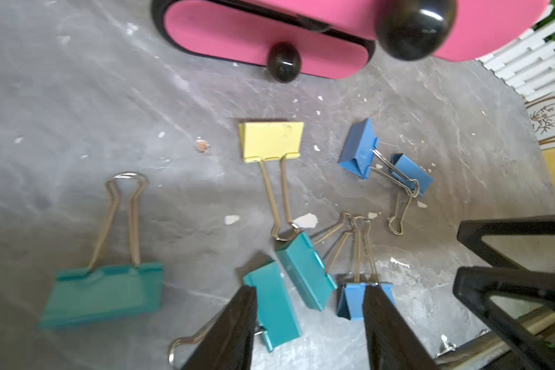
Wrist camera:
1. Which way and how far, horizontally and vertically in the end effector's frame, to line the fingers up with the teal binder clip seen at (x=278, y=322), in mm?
left 19 mm and down 88 mm
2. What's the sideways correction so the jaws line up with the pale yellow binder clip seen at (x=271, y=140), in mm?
left 29 mm
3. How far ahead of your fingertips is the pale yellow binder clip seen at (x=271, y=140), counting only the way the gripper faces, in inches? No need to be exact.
5 in
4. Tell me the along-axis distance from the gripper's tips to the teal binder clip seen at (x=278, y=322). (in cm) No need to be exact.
5 cm
